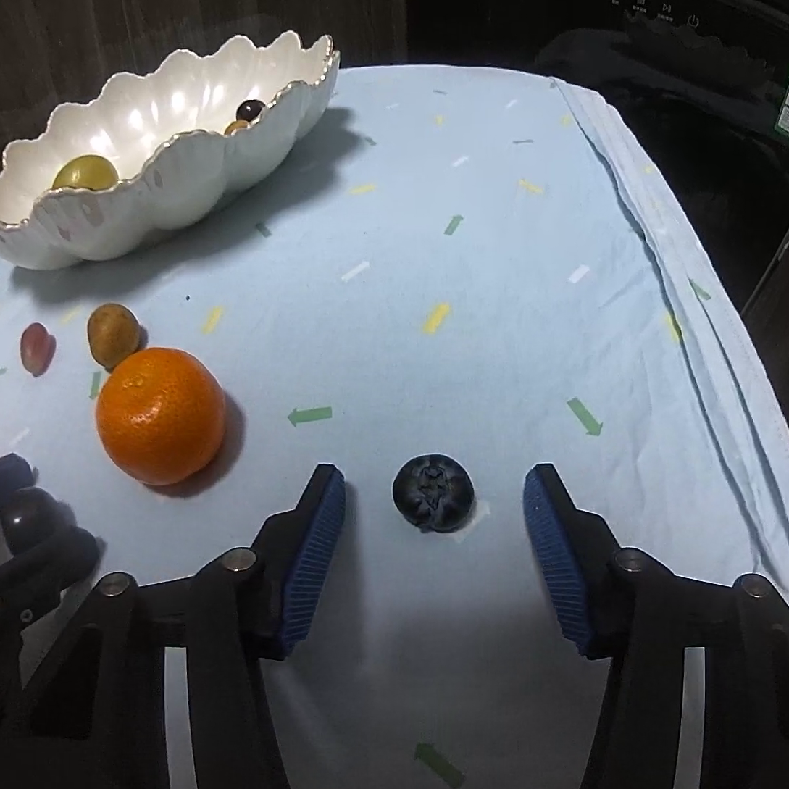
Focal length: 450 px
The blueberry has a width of 1 inch.
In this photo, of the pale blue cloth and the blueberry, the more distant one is the pale blue cloth.
